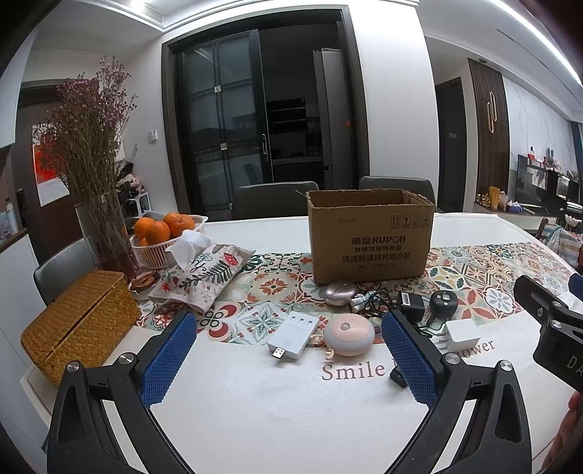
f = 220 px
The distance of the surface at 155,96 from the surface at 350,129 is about 165.8 centimeters.
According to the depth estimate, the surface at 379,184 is 92.5 centimeters from the camera.
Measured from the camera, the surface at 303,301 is 38.6 centimeters away.
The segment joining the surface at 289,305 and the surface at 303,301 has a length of 2.6 centimeters.
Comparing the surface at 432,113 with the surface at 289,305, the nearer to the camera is the surface at 289,305.
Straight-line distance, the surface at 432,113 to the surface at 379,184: 102.1 centimeters.
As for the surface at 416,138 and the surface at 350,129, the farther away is the surface at 350,129.
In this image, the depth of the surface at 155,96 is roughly 132.2 centimeters.
